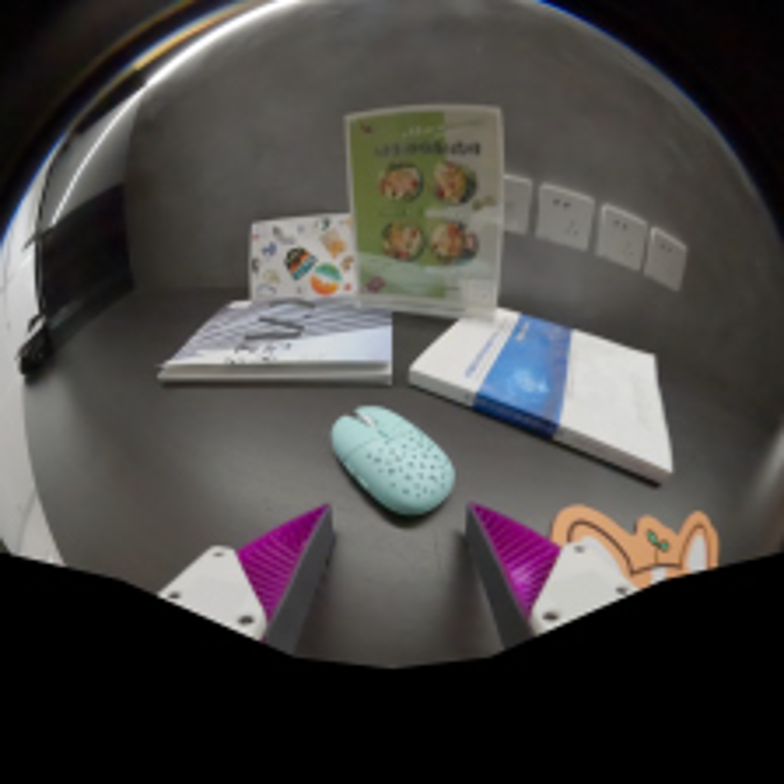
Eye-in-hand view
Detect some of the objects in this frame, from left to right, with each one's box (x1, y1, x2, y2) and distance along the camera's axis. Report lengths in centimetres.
- white patterned card: [248, 214, 357, 301], 48.8 cm
- mint green computer mouse: [332, 406, 455, 514], 19.2 cm
- green menu sign: [346, 105, 504, 315], 32.4 cm
- white and blue book: [410, 308, 672, 483], 26.4 cm
- white wall socket: [504, 175, 532, 234], 33.9 cm
- white wall socket: [536, 186, 595, 252], 33.4 cm
- white wall socket: [598, 203, 648, 270], 30.2 cm

